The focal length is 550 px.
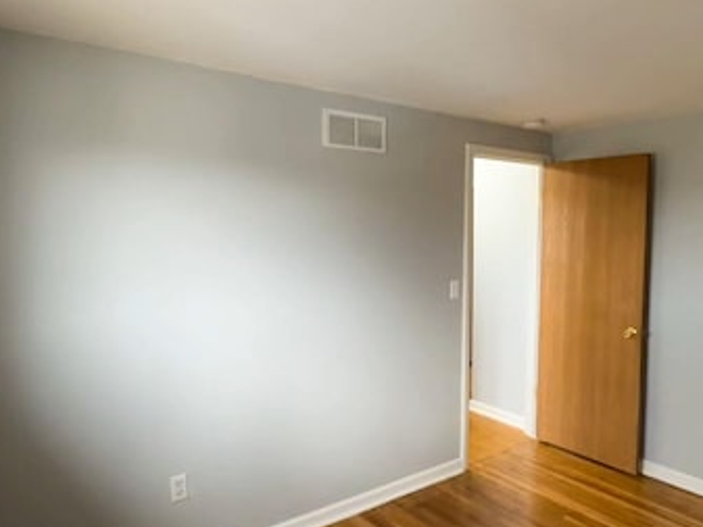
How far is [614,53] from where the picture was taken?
2.10m

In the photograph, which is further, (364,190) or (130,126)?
(364,190)

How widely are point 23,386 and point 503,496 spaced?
248 centimetres

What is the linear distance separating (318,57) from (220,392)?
1524 mm

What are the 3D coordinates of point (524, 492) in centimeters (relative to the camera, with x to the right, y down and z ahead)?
(102, 134, 316)

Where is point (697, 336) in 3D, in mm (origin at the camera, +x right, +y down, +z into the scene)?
(2015, 424, 3070)

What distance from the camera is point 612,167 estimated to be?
336cm

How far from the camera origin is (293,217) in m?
2.68

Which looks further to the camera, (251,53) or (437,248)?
(437,248)

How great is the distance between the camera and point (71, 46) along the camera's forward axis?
6.98 ft

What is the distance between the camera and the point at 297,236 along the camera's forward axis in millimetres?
2705

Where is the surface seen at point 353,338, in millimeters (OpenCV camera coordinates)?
(20, 400, 2941)

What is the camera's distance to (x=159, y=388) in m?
2.37

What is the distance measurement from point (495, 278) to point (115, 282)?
9.96 ft

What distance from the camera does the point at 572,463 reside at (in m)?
3.54

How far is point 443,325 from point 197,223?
1.62 metres

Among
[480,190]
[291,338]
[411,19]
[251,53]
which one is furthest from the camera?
[480,190]

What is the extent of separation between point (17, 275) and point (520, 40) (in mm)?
2021

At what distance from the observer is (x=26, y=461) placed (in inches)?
83.0

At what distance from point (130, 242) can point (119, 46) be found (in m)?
0.76

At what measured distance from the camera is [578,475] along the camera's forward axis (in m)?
3.35

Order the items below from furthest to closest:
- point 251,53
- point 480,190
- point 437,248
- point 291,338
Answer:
1. point 480,190
2. point 437,248
3. point 291,338
4. point 251,53

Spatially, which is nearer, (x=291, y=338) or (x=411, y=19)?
(x=411, y=19)
